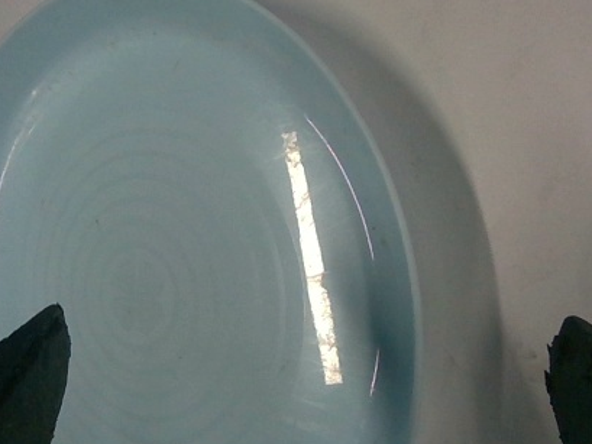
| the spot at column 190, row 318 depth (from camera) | 16 cm. |
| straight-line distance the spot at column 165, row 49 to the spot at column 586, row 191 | 12 cm. |
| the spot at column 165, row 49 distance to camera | 17 cm. |
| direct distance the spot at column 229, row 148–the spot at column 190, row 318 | 5 cm. |
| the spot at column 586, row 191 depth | 12 cm. |
